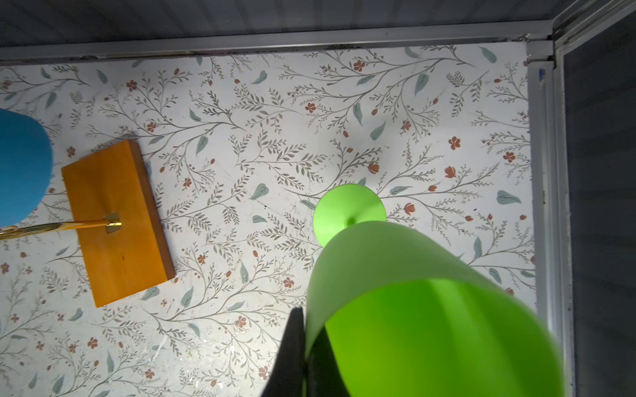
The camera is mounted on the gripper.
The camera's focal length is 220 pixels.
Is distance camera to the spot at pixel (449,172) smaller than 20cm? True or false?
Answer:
False.
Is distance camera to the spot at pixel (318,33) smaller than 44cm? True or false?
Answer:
True.
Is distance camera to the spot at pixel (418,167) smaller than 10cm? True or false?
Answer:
False.
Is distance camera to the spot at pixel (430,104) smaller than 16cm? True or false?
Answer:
False.
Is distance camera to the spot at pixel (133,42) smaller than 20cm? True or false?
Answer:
False.
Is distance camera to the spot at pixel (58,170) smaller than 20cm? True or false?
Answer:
False.
